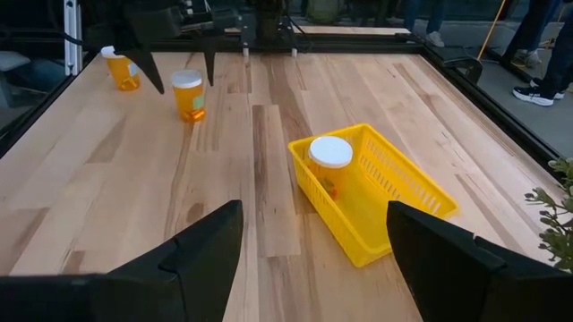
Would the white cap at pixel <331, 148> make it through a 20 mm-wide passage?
no

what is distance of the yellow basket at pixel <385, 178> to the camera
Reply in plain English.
The camera sees the yellow basket at pixel <385, 178> at a depth of 349 mm.

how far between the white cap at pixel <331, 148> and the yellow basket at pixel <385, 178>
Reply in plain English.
distance from the white cap at pixel <331, 148> to the yellow basket at pixel <385, 178> is roughly 90 mm

